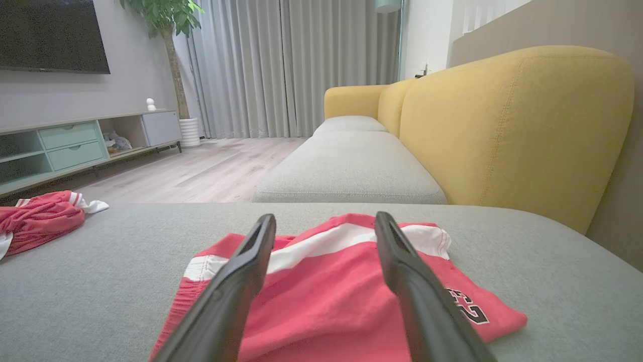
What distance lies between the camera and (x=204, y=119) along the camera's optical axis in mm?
3854

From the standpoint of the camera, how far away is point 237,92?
3672 mm

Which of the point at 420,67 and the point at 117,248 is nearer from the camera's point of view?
the point at 117,248

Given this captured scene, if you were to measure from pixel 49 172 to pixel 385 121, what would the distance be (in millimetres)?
2499

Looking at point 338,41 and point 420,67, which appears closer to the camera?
point 420,67

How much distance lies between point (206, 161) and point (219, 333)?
2.716 metres

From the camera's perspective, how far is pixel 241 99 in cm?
370.3

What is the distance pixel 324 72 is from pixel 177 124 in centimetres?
204.4

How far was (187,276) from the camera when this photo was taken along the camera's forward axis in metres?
0.187

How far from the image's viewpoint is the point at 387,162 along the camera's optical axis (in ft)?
2.749

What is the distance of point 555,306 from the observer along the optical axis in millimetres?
239

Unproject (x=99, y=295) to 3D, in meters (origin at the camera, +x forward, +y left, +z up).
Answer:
(0.269, 0.251, -0.106)

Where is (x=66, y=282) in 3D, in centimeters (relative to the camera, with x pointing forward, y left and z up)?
(29.0, 31.5, -10.0)

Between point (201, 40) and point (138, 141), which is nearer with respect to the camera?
point (138, 141)

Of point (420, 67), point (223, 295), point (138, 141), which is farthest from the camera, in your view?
point (138, 141)

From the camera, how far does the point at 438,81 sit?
38.06 inches

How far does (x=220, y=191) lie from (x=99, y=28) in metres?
2.214

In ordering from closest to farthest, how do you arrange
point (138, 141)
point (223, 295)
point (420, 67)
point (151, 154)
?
point (223, 295) → point (420, 67) → point (138, 141) → point (151, 154)

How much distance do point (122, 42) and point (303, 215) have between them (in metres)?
3.352

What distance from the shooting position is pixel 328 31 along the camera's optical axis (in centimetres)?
326.2

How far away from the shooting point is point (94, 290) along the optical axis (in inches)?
10.83

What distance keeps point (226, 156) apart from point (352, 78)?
6.776 feet

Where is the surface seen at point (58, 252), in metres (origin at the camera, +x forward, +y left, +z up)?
(0.351, 0.392, -0.077)
